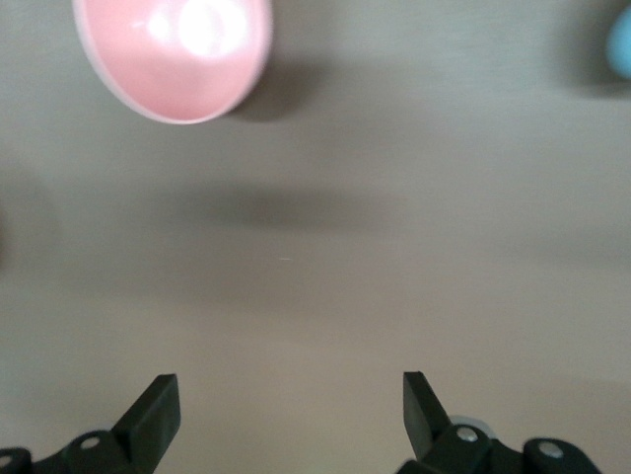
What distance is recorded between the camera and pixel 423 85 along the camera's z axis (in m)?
0.299

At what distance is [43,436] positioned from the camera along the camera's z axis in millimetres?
569

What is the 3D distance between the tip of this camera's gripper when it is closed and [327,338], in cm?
25.0

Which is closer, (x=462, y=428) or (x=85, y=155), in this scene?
(x=462, y=428)

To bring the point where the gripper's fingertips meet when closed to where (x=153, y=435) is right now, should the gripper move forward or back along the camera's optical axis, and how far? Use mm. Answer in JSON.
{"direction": "back", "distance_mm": 39}

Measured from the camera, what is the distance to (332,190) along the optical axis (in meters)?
0.345

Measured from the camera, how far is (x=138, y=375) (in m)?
0.485

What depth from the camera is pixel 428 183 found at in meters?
0.328

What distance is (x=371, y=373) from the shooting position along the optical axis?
1.369ft

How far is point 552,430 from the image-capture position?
0.407 metres

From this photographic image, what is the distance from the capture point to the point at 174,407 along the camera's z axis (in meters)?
0.145

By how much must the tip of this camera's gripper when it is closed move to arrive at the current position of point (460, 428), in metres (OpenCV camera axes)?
(0.052, -0.006, -0.056)

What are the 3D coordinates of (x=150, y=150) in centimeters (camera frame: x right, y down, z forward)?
(-16.0, -8.4, 36.1)

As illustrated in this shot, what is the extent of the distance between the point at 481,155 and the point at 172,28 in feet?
0.886

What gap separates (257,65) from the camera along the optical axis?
0.277 meters

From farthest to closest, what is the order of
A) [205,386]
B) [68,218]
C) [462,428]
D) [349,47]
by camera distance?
[205,386]
[68,218]
[349,47]
[462,428]

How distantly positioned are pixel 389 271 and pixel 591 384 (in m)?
0.234

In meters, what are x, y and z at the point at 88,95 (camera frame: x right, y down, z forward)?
(-0.213, -0.133, 0.350)

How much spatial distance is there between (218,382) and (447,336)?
0.276 m

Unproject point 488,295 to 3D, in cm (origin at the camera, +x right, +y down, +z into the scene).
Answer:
(16.1, 5.4, 35.9)

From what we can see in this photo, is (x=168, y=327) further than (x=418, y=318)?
Yes

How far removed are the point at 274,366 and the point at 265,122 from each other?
270 millimetres

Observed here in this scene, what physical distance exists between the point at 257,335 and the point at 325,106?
0.254 meters

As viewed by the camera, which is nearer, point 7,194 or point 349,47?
point 349,47

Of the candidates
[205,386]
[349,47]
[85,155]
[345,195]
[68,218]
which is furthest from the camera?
[205,386]

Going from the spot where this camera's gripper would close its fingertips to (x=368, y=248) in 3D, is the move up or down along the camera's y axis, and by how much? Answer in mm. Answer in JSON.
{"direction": "up", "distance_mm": 51}

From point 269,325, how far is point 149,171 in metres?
0.201
